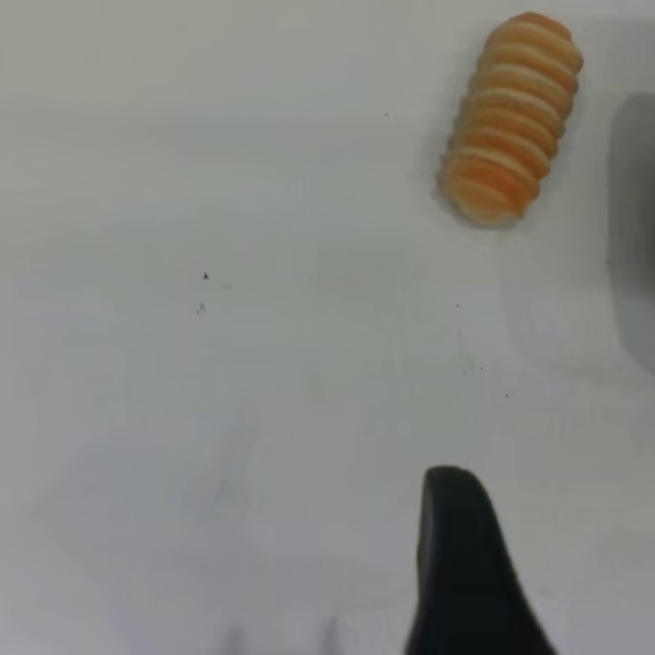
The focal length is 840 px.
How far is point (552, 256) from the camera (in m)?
0.521
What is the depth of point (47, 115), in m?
0.565
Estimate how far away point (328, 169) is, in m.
0.546
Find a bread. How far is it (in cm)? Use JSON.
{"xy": [517, 106], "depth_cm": 50.9}
